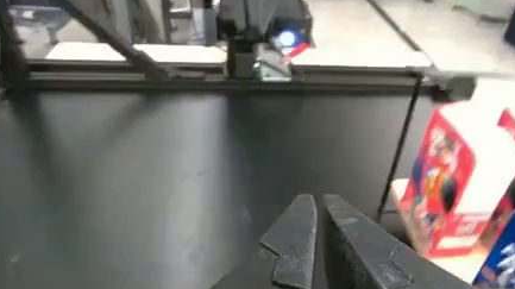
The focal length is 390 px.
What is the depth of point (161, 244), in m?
0.399
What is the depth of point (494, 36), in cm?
359.9
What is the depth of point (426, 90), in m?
0.725
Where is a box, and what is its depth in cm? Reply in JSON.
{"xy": [466, 163], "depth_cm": 30.0}
